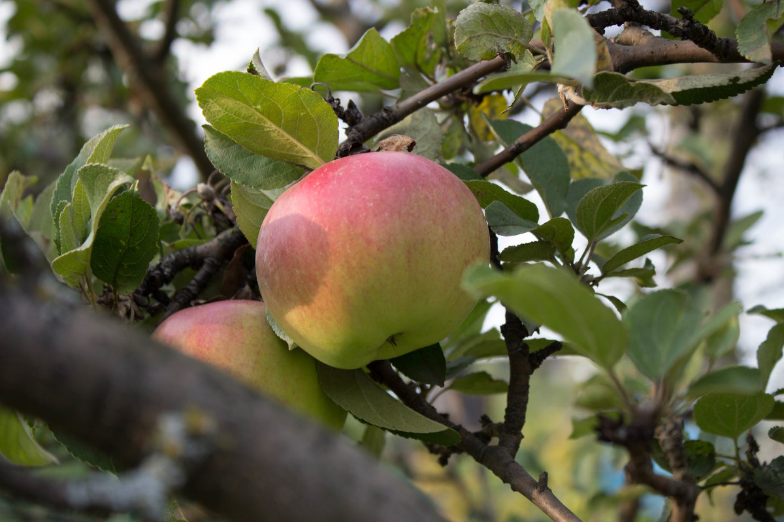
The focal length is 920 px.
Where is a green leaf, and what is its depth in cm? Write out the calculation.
Position in the image: (556, 307)
Opposite edges: (474, 267), (626, 344)
Size in the image = √((626 - 474)² + (344 - 267)²) = 170 px
True size ≈ 4.9 cm
Depth = focal length · true size / size in the image = 920 · 4.9 / 170 = 26.5 cm
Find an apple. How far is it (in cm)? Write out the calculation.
Position in the image: (370, 257)
Opposite edges: (268, 308), (477, 202)
Size in the image = √((477 - 268)² + (308 - 202)²) = 234 px
True size ≈ 8.3 cm
Depth = focal length · true size / size in the image = 920 · 8.3 / 234 = 32.6 cm
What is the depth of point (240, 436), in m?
0.23
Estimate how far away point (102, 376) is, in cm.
22.5
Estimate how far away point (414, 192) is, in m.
0.33
